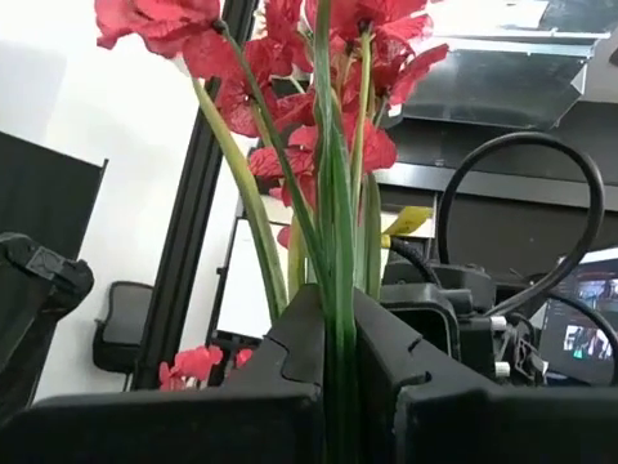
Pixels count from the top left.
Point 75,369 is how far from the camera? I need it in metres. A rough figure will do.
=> 3.00m
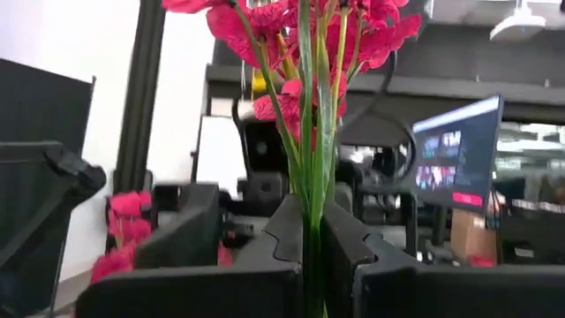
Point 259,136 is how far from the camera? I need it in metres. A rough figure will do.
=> 0.20m
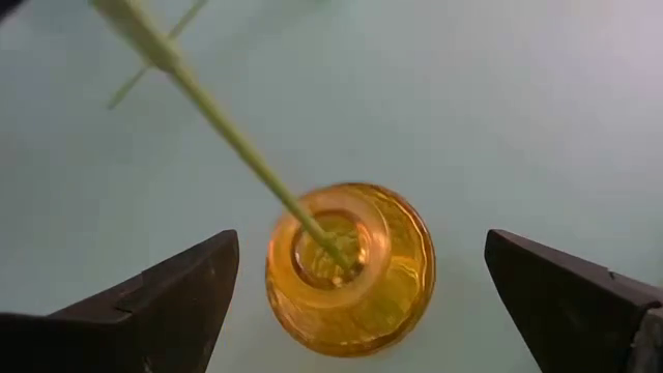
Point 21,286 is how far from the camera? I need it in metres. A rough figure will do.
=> 0.29m
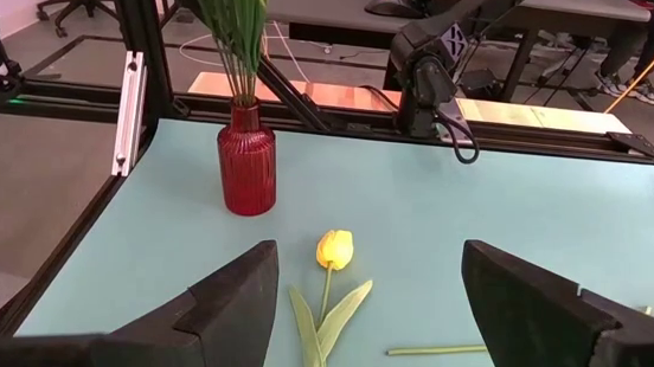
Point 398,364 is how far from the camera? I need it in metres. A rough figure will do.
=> 0.32m
